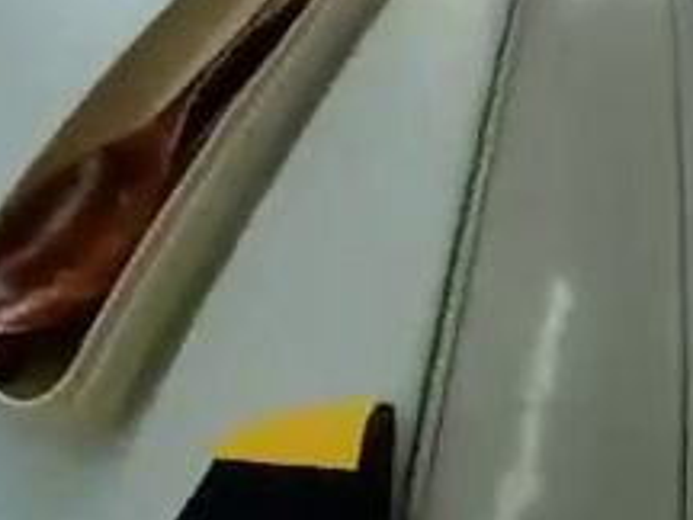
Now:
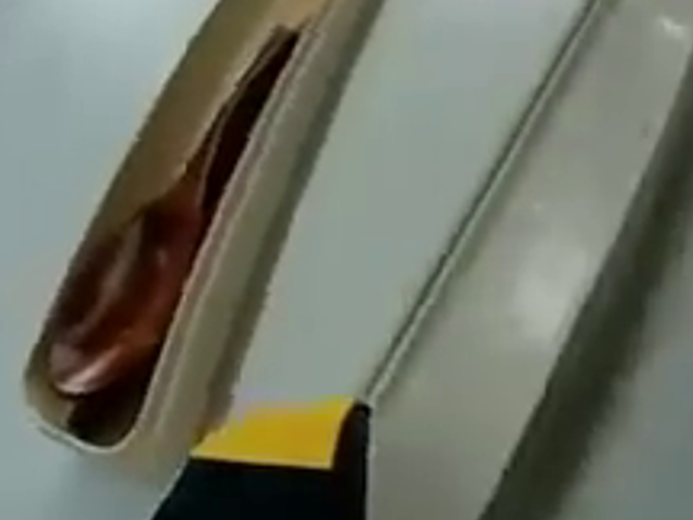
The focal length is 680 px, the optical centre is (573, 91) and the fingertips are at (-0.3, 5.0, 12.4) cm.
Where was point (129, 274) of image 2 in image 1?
[80, 212]
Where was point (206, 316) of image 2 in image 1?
[161, 274]
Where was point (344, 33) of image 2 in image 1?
[355, 7]
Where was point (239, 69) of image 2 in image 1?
[236, 20]
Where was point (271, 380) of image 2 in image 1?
[219, 357]
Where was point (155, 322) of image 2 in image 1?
[101, 270]
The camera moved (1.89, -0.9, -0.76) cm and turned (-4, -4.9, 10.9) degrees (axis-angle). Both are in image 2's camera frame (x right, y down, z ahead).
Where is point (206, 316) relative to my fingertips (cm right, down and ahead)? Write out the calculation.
In image 1: (161, 274)
Lens distortion: large, but it mostly cancels out here
Without the rotation = (161, 274) rotated by (4, 4.9, -10.9) degrees = (278, 282)
Disparity in x = 278 − 206 = 72 px
Pixels from centre = 278 − 573 = -295 px
Depth = (focal length × move right − pixels from centre × move ahead) / disparity = (680 × 1.89 − (-295) × (-0.76)) / 72 = (1285.2 − 224.2) / 72 = 1061 / 72 = 14.7 cm
Right of the camera ≈ -9.3 cm
Down from the camera ≈ 5.6 cm
From the fingertips = (right, down, depth) − fingertips = (-9.3, 5.6, 14.7) − (-0.3, 5.0, 12.4) = (-9.0, 0.6, 2.3) cm
Would the fingertips close on that exact spot? no
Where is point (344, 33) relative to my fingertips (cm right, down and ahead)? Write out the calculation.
In image 1: (355, 7)
Lens distortion: small
Without the rotation = (355, 7) rotated by (4, 4.9, -10.9) degrees = (400, -2)
Disparity in x = 400 − 344 = 56 px
Pixels from centre = 400 − 573 = -173 px
Depth = (focal length × move right − pixels from centre × move ahead) / disparity = (680 × 1.89 − (-173) × (-0.76)) / 56 = (1285.2 − 131.48) / 56 = 1153.72 / 56 = 20.6 cm
Right of the camera ≈ -7.2 cm
Down from the camera ≈ -1.8 cm
From the fingertips = (right, down, depth) − fingertips = (-7.2, -1.8, 20.6) − (-0.3, 5.0, 12.4) = (-6.9, -6.8, 8.2) cm
Would the fingertips close on that exact spot? no
